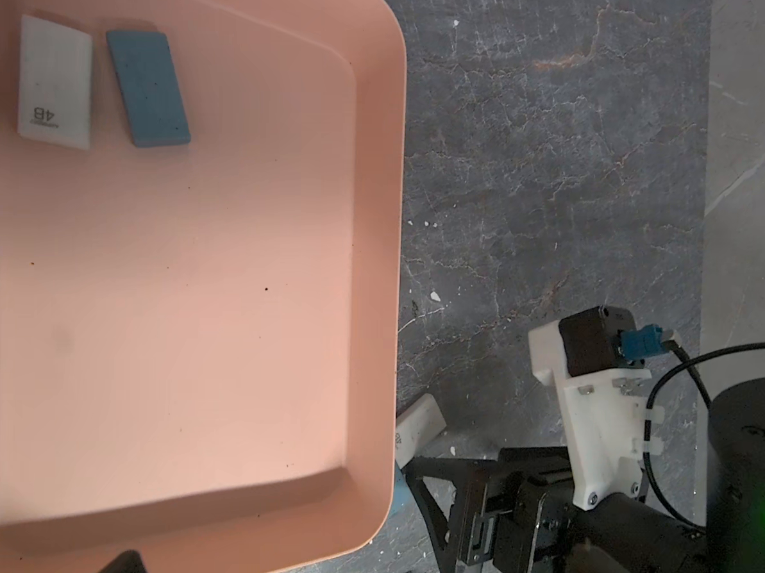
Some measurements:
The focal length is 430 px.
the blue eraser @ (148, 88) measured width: 1in
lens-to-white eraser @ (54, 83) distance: 7in
